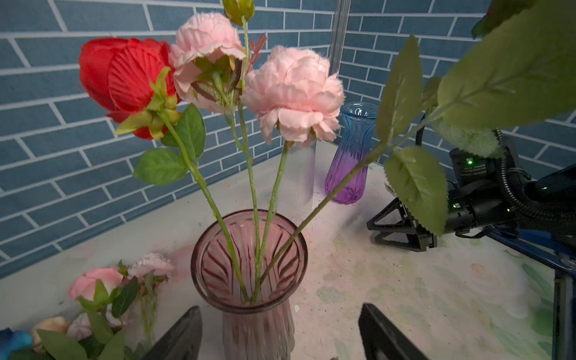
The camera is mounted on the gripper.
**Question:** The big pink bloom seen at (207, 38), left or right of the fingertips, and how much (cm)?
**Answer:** left by 5.9

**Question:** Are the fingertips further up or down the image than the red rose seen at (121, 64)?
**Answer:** down

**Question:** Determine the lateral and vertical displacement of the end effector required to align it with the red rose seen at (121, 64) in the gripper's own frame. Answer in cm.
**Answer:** left by 13.1, up by 10.2

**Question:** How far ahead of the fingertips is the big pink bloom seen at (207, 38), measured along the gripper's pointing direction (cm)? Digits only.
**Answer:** 13.1

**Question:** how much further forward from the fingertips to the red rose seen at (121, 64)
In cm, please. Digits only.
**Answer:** 12.9

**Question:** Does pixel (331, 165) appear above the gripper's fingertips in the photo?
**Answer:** yes

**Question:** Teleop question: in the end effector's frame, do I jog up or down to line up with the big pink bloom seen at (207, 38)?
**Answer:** up

